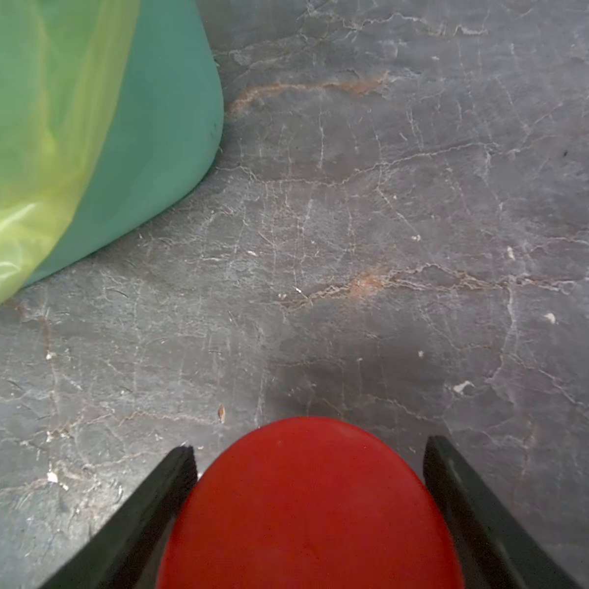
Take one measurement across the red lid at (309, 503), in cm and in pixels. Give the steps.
True span ≈ 5.9 cm
Opposite edges: (185, 503), (434, 503)
Apparent span = 434 - 185 = 249 px
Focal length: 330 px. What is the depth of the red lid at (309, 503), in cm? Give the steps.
Depth = focal length × true span / apparent span = 330 × 5.9 / 249 = 7.8 cm
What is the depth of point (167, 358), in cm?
14.9
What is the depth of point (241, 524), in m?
0.074
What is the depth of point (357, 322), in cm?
14.6
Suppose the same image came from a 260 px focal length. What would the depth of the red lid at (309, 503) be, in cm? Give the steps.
Depth = focal length × true span / apparent span = 260 × 5.9 / 249 = 6.2 cm
